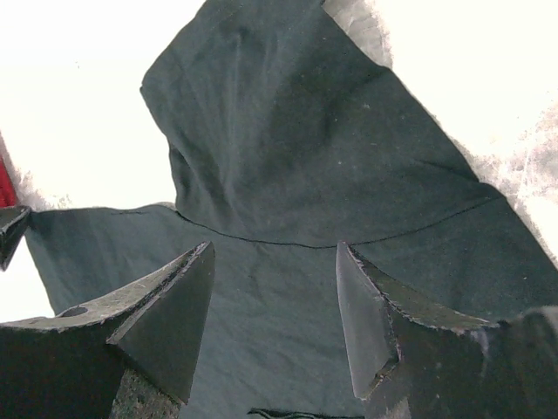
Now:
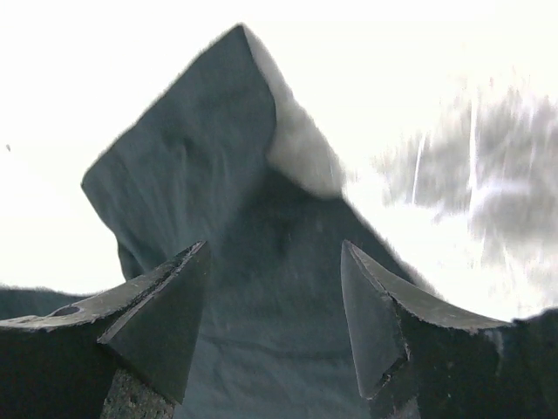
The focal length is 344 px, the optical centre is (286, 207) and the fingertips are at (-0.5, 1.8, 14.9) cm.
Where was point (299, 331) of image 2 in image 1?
[339, 218]
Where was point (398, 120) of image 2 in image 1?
out of view
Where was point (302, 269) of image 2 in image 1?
[345, 154]
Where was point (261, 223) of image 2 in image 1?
[309, 100]
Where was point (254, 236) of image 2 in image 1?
[301, 115]
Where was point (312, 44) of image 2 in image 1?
out of view
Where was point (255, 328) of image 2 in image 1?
[295, 221]
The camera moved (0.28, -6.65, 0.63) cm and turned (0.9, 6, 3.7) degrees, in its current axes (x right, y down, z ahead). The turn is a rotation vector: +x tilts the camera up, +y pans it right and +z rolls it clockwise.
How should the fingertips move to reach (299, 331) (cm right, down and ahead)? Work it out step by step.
In image 1: (339, 218)
Lens distortion: small
Corrected for the turn = (339, 218) rotated by (-0.9, -6, -3.7) degrees = (303, 221)
Disparity in y = 221 − 331 = -110 px
Pixels from centre = 221 − 207 = 14 px
Depth = (focal length × move down − pixels from centre × move ahead) / disparity = (344 × (-6.65) − 14 × 0.63) / (-110) = (-2287.6 − 8.82) / (-110) = -2296.42 / (-110) = 20.9 cm
Right of the camera = (x − centre x) × depth / focal length = (299 − 286) × 20.9 / 344 = 0.8 cm
Down from the camera = (y − centre y) × depth / focal length = (331 − 207) × 20.9 / 344 = 7.5 cm
From the fingertips = (right, down, depth) − fingertips = (0.8, 7.5, 20.9) − (-0.5, 1.8, 14.9) = (1.3, 5.7, 6.0) cm
Between the fingers? no
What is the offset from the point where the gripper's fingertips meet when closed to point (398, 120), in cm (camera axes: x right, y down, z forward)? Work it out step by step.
In image 1: out of view, so can't triangulate
Depth by eye ≈ 15.3 cm
Right of the camera = (x − centre x) × depth / focal length = (398 − 286) × 15.3 / 344 = 5.0 cm
Down from the camera = (y − centre y) × depth / focal length = (120 − 207) × 15.3 / 344 = -3.9 cm
From the fingertips = (right, down, depth) − fingertips = (5.0, -3.9, 15.3) − (-0.5, 1.8, 14.9) = (5.5, -5.7, 0.4) cm
Between the fingers? no
